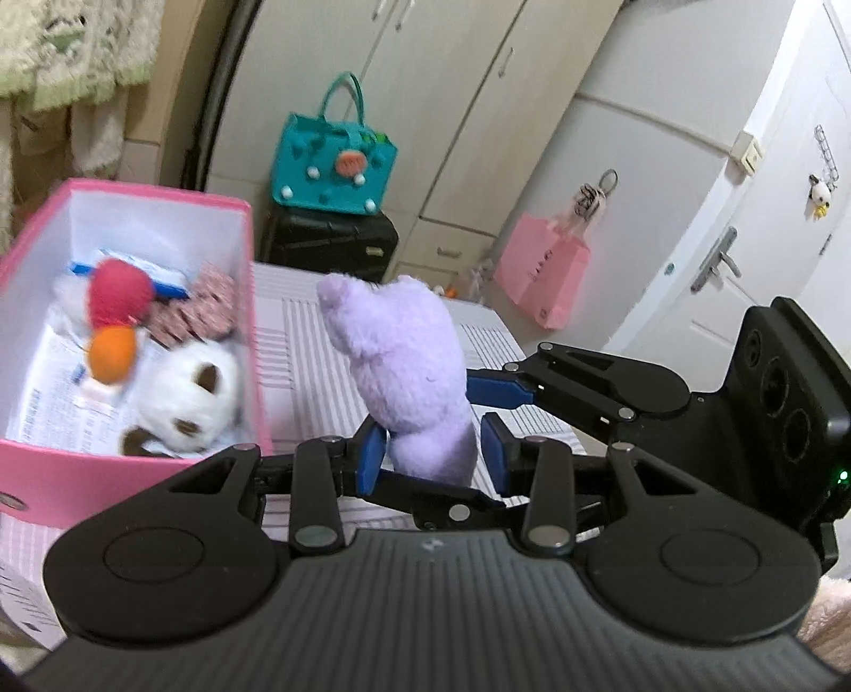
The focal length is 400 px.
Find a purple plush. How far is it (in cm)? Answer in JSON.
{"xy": [403, 367], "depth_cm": 13.7}
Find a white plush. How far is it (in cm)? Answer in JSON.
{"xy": [186, 394], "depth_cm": 21.7}
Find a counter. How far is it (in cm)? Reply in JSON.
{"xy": [302, 340], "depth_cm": 40.2}
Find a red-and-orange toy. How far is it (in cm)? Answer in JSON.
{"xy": [114, 319], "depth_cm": 22.9}
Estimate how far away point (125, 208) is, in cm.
29.0
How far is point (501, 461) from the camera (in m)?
0.115
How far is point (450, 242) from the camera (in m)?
1.415
